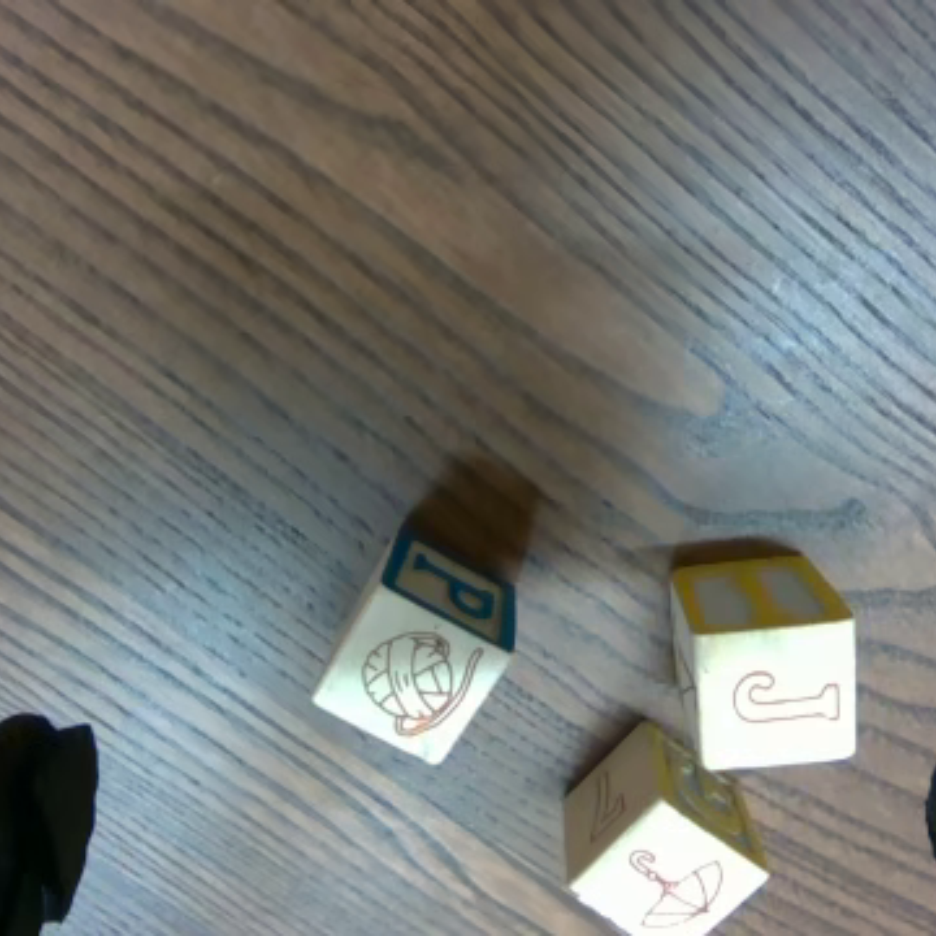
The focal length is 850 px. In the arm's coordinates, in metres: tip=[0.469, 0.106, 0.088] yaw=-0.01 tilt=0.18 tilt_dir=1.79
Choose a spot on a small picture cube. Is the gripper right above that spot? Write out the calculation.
Small picture cube: pixel (427, 640)
Going straight down, the gripper lands at: (492, 505)
Offset right in the picture ≈ -0.011 m
Offset up in the picture ≈ -0.017 m
Picture right, in the arm's axes = (cos(yaw), sin(yaw)) = (cos(-0.01), sin(-0.01)) = (1.000, -0.010)
Picture up, in the arm's axes = (-sin(yaw), cos(yaw)) = (0.010, 1.000)
Move = offset right × picture right + offset up × picture up = -0.011 × (1.000, -0.010) + (-0.017) × (0.010, 1.000) = (-0.011, -0.017) m
New position = tip + move = (0.469, 0.106) + (-0.011, -0.017) = (0.458, 0.089) m
Distance to move = √((-0.011)² + (-0.017)²) = 0.02025 m
Lined up (within 0.02 m)? 0.02025 ≥ 0.02, so no
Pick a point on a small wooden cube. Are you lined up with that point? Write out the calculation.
Small wooden cube: pixel (664, 848)
Going straight down, the gripper lands at: (492, 505)
Offset right in the picture ≈ 0.038 m
Offset up in the picture ≈ -0.064 m
Picture right, in the arm's axes = (cos(yaw), sin(yaw)) = (cos(-0.01), sin(-0.01)) = (1.000, -0.010)
Picture up, in the arm's axes = (-sin(yaw), cos(yaw)) = (0.010, 1.000)
Move = offset right × picture right + offset up × picture up = 0.038 × (1.000, -0.010) + (-0.064) × (0.010, 1.000) = (0.037, -0.064) m
New position = tip + move = (0.469, 0.106) + (0.037, -0.064) = (0.506, 0.042) m
Distance to move = √(0.037² + (-0.064)²) = 0.074 m
Lined up (within 0.02 m)? 0.074 ≥ 0.02, so no
